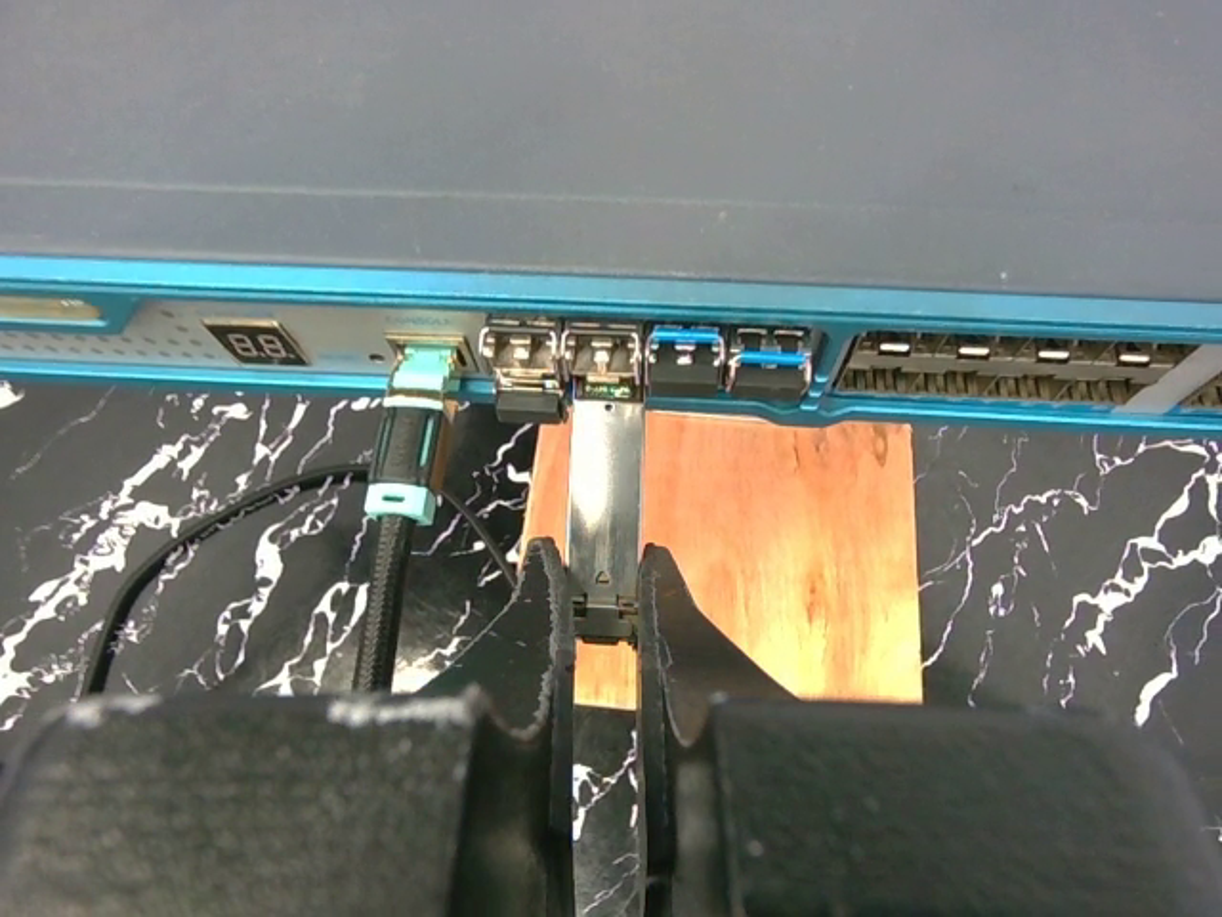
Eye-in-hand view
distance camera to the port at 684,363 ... 13 centimetres
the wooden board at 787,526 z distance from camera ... 42 centimetres
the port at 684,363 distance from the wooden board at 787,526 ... 31 centimetres
